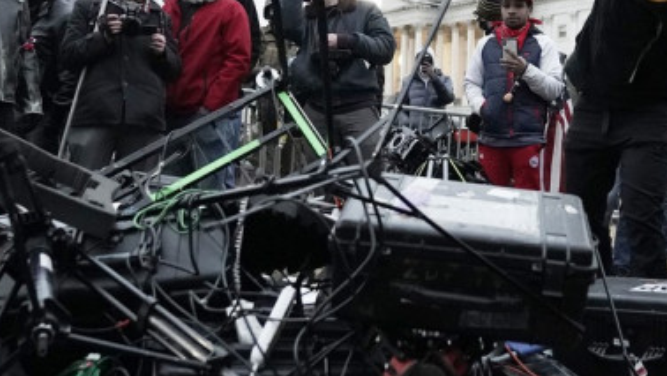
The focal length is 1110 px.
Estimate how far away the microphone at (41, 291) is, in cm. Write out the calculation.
Edges: (39, 241), (46, 354)
Physical size across the line of sight ≈ 26.7 cm
Size in the image = √((46 − 39)² + (354 − 241)²) = 113 px
Distance = focal length × physical size ÷ size in the image = 1110 × 26.7 ÷ 113 = 262.3 cm
